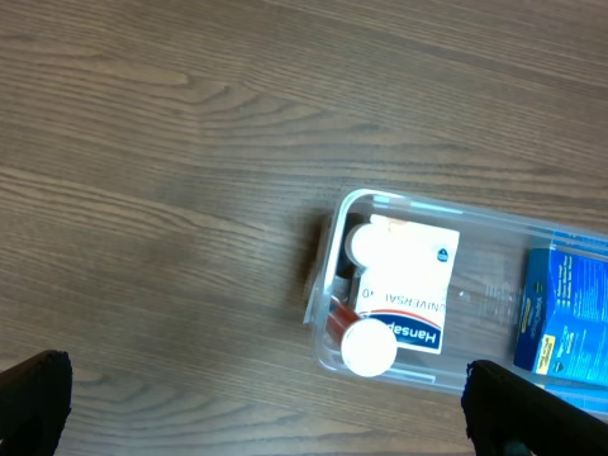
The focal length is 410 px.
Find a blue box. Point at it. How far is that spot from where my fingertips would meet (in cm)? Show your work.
Where the fingertips would meet: at (262, 374), depth ≈ 9.5 cm
Blue box: at (575, 291), depth ≈ 36.4 cm
Ahead = object depth − fingertip depth = 36.4 − 9.5 = 26.9 cm
Right of the fingertips ≈ 27.7 cm
Down from the fingertips ≈ 2.2 cm
Distance = √(ahead² + right² + down²) = √(26.9² + 27.7² + 2.2²) = 38.7 cm
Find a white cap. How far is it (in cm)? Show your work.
Position in the image: (370, 341)
Opposite edges: (368, 318), (368, 376)
Size in pixels = 376 − 318 = 58 px
True size ≈ 3.5 cm
Depth = focal length × true size ÷ size in pixels = 410 × 3.5 ÷ 58 = 24.7 cm
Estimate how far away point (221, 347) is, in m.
0.376
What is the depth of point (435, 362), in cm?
39.1
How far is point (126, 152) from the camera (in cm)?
37.7
